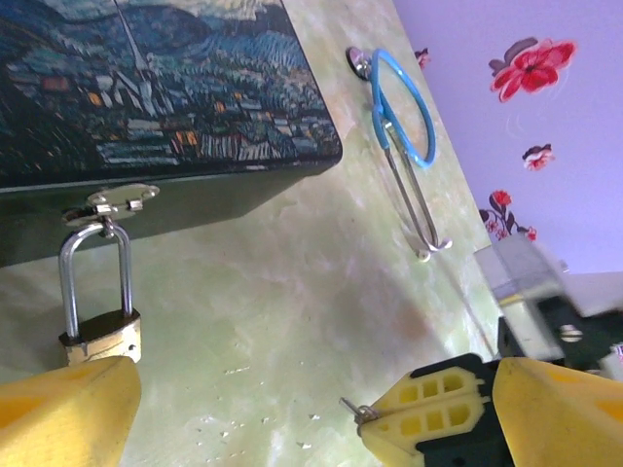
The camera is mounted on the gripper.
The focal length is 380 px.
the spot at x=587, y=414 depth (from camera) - 6 cm
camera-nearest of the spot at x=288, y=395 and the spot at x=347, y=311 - the spot at x=288, y=395
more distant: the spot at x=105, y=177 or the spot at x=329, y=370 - the spot at x=329, y=370
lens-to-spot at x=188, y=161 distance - 13 cm
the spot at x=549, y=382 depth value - 8 cm
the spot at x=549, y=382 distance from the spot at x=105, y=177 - 12 cm
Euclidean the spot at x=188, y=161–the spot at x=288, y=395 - 16 cm
